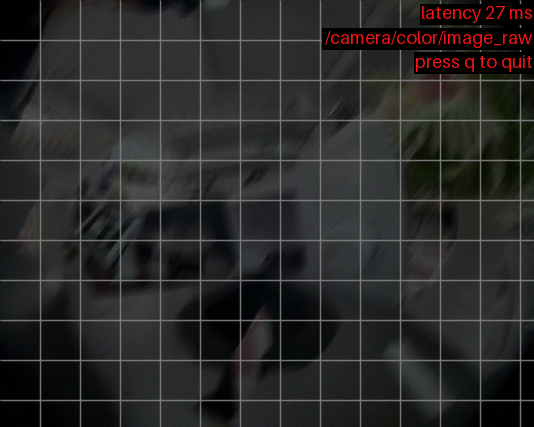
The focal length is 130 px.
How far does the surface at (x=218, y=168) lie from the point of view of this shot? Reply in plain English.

I'd estimate 135.8 centimeters.

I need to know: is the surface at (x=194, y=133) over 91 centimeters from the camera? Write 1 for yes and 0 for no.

1

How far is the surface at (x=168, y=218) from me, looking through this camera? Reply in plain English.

33.7 centimeters.

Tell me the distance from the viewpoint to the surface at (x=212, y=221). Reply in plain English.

39.6 centimeters from the camera.

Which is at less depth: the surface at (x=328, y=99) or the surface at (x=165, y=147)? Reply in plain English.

The surface at (x=165, y=147), by the look of it.

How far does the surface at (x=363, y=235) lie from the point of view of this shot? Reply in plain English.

The surface at (x=363, y=235) sits about 7.4 centimeters away.

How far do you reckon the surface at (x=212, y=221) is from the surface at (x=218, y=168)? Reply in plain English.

Roughly 115.8 centimeters in a straight line.

